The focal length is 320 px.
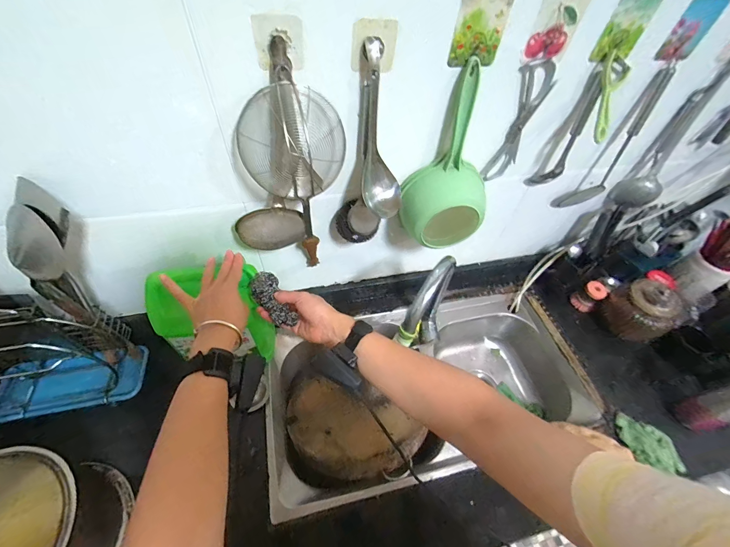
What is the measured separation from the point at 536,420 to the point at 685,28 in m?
0.643

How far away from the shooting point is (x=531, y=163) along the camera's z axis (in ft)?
2.238

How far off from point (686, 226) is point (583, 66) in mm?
605

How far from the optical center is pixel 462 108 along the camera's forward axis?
1.619ft

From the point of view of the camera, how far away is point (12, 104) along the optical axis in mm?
397

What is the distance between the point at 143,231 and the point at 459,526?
77.2cm

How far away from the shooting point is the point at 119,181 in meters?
0.495

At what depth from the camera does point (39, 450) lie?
459mm

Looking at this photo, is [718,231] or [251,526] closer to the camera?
[251,526]

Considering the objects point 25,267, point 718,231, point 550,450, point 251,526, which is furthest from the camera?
point 718,231

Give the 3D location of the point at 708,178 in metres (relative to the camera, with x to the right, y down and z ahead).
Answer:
(0.840, -0.233, 0.773)

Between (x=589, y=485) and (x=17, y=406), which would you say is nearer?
(x=589, y=485)

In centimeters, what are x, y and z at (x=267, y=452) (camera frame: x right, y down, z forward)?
(-19.6, 35.8, 63.3)

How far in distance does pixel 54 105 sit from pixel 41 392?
57.7 centimetres

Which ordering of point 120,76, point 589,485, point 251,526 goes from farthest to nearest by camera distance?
point 251,526 > point 120,76 > point 589,485

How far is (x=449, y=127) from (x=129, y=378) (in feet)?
2.609

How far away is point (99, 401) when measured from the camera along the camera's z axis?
2.122 ft

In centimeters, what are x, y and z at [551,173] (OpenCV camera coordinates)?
(38.6, -20.7, 65.5)

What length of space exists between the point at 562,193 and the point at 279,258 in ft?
2.231

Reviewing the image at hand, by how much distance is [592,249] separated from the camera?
2.775 ft

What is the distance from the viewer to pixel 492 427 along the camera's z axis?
0.341 metres

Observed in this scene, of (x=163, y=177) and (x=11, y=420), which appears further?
(x=11, y=420)

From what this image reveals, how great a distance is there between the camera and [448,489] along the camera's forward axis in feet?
1.968
